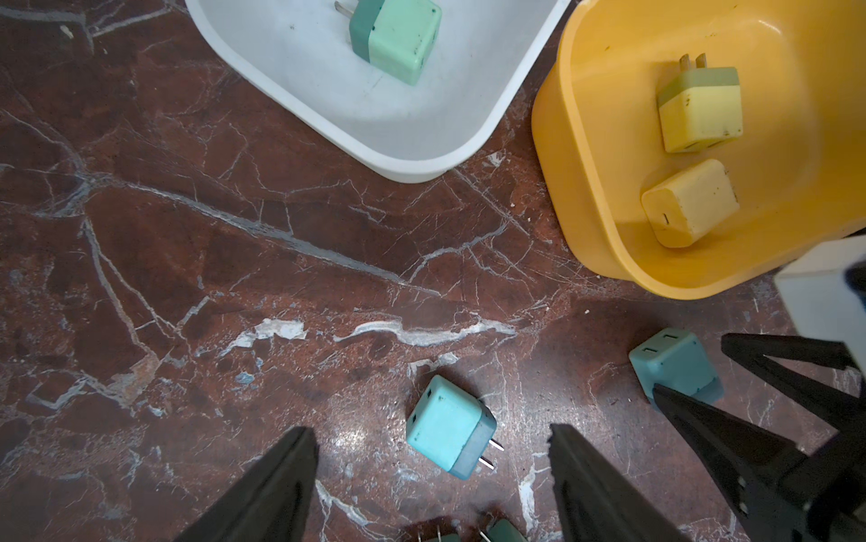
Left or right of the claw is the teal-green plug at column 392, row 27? left
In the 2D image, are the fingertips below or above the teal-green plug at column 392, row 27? below
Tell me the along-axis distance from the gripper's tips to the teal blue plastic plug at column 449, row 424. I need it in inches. about 2.5 inches
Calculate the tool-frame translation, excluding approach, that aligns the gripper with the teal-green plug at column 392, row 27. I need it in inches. left 0.9 inches, up 5.0 inches
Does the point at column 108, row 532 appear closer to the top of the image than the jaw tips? no
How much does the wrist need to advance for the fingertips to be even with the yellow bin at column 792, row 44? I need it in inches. about 8.6 inches
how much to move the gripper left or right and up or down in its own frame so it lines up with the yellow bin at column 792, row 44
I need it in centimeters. right 27.8 centimeters, up 12.8 centimeters
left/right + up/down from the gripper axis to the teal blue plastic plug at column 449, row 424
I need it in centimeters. right 1.1 centimeters, down 7.5 centimeters
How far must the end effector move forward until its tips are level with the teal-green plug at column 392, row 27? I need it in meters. about 0.158 meters
